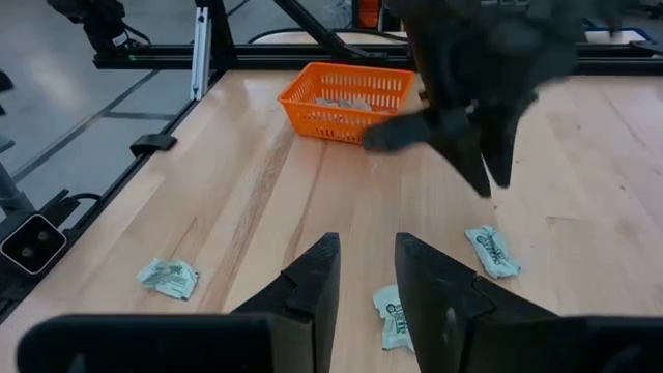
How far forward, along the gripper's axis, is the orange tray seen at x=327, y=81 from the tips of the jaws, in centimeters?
Approximately 41.2cm.
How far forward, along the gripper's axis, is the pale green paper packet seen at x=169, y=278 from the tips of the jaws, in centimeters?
Approximately 15.4cm.
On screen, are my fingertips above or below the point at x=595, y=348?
In the 2D image, the fingertips are above the point at x=595, y=348.
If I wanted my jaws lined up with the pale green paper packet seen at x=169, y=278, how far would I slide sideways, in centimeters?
I'd say 15.7cm left.
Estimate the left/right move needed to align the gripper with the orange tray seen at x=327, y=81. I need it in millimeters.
From here, 21mm left.
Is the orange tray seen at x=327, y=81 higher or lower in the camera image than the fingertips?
The orange tray seen at x=327, y=81 is higher in the camera image.
